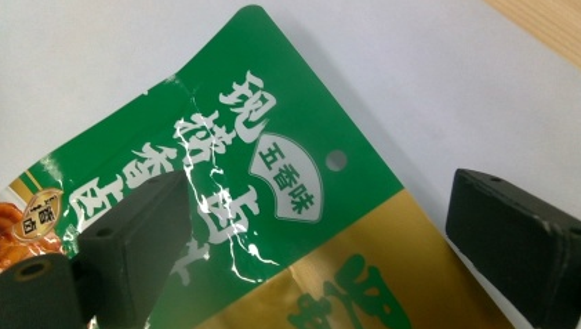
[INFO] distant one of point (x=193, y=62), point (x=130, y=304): Point (x=193, y=62).
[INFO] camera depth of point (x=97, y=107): 159mm.
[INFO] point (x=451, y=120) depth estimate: 129mm.
